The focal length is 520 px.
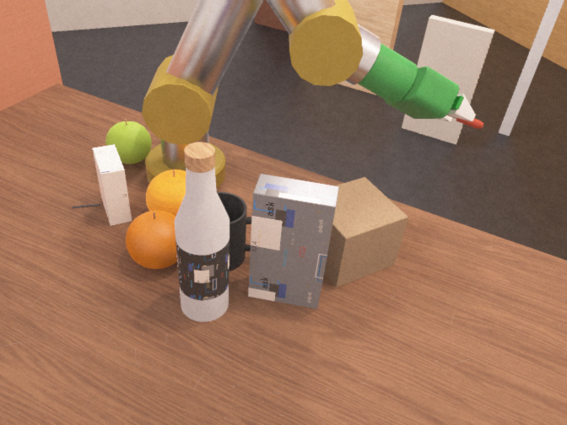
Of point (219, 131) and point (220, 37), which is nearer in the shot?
point (220, 37)

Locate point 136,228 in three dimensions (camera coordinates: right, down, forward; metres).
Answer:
(-0.187, 0.021, 0.666)

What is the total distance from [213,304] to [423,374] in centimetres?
26.1

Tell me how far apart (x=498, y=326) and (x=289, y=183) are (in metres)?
0.337

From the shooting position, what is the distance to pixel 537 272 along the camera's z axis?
0.753 meters

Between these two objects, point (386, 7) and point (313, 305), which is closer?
point (313, 305)

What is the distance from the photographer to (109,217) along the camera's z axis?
2.469 feet

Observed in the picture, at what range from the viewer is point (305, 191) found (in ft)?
1.897

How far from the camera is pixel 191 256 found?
22.57 inches

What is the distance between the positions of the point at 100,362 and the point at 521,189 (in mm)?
2194

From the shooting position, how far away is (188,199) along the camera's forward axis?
544mm

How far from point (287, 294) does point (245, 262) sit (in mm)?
92

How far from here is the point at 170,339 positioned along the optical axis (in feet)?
2.034

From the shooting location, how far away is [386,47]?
728 millimetres

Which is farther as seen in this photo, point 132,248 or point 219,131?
point 219,131

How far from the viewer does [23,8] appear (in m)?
0.950

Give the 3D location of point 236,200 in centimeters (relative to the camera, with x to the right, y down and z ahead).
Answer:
(-6.3, -1.6, 70.2)
